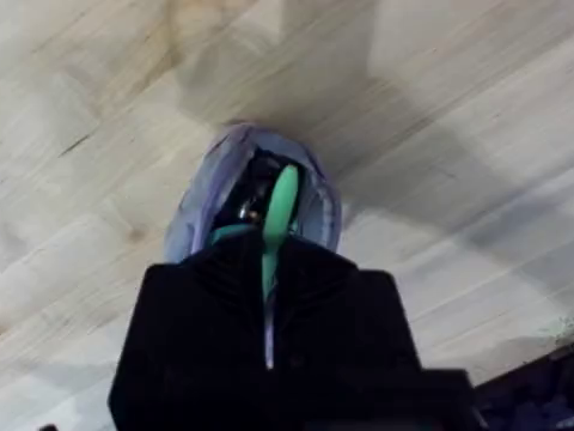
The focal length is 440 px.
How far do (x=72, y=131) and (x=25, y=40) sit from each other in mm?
67

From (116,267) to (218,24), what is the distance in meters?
0.21

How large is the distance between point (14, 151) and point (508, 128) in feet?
1.20

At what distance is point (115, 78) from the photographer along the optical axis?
0.30m

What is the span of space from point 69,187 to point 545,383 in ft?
1.44

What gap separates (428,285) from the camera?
14.67 inches

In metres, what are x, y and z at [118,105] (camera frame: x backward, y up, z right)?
(-0.311, 0.080, -0.122)

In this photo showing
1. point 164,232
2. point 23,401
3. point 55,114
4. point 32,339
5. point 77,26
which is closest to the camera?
point 77,26

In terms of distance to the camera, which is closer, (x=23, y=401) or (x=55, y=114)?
(x=55, y=114)

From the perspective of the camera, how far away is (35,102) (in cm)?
31.0

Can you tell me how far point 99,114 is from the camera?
12.33 inches

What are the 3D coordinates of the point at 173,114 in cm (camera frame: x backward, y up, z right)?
(-31.3, 7.4, -8.2)

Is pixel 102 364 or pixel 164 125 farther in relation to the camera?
pixel 102 364

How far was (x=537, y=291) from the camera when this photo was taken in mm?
375

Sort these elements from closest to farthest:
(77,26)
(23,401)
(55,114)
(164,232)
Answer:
(77,26)
(55,114)
(164,232)
(23,401)

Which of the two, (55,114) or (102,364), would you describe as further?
(102,364)

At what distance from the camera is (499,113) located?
1.032 ft

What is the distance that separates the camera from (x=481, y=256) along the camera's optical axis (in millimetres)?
361

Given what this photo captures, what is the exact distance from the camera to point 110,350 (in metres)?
0.40

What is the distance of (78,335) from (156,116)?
8.72 inches

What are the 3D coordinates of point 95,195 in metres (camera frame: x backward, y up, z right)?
(-0.339, 0.016, -0.152)

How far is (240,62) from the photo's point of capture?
0.30 metres

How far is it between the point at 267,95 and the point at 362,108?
0.07m
